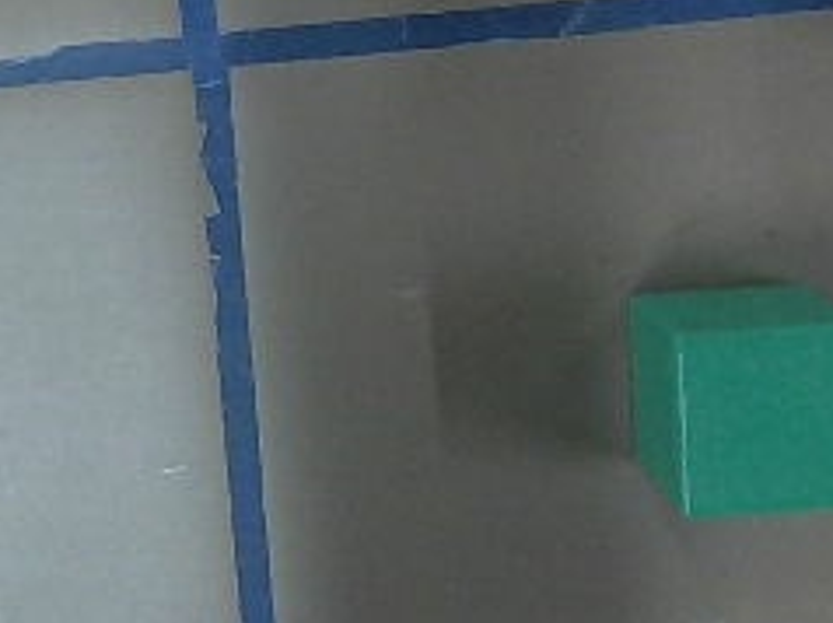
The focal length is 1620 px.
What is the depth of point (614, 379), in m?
0.462
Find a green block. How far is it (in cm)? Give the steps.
Location: (747, 369)
Endpoints: (744, 287), (758, 514)
Apparent span = sqrt((758 - 744)^2 + (514 - 287)^2) = 227 px
Actual span: about 6.3 cm
Distance = focal length * actual span / apparent span = 1620 * 6.3 / 227 = 45.0 cm
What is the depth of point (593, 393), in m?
0.463
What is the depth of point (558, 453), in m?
0.465
